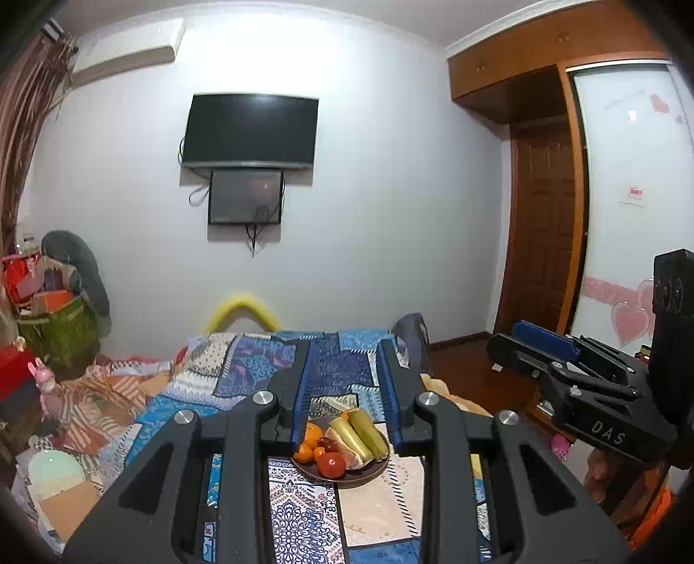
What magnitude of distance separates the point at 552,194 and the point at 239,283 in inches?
91.10

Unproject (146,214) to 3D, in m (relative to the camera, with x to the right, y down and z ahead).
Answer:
(-1.117, -0.360, 1.138)

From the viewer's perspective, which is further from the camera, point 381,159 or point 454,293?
point 454,293

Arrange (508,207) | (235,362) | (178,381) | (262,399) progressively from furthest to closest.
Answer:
(508,207)
(235,362)
(178,381)
(262,399)

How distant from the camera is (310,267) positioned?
5.100 ft

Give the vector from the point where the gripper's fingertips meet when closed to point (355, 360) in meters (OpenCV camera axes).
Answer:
(0.024, 0.202, 0.626)

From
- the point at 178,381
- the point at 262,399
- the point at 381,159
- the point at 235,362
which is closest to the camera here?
the point at 262,399

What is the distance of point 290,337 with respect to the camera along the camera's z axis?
85.5 cm

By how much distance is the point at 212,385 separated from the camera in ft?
1.836

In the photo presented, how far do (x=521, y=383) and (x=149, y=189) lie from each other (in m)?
2.722

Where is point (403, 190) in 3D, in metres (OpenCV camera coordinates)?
(0.363, -0.587, 1.655)

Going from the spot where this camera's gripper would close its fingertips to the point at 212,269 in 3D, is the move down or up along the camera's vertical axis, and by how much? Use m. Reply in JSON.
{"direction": "up", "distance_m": 0.092}

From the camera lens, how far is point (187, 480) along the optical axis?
4.3cm

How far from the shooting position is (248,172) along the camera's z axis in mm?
1238

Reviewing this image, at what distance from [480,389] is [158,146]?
250.4 cm

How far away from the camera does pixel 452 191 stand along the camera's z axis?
1803 mm

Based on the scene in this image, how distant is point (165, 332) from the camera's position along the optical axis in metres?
1.301

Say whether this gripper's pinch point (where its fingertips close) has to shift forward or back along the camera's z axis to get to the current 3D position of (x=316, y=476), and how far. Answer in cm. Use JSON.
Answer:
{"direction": "forward", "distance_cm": 21.8}

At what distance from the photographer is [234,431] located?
0.060 metres

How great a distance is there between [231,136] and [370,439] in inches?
56.25

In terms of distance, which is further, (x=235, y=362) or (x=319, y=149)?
(x=319, y=149)

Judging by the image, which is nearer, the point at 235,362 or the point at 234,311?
the point at 235,362

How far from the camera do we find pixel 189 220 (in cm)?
124.6

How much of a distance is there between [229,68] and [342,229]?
1.256m

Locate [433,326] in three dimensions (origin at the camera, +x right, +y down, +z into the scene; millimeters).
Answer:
(682, 368, 2013)

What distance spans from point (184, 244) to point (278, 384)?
4.860 feet

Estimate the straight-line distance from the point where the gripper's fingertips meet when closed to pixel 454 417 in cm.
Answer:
7.2
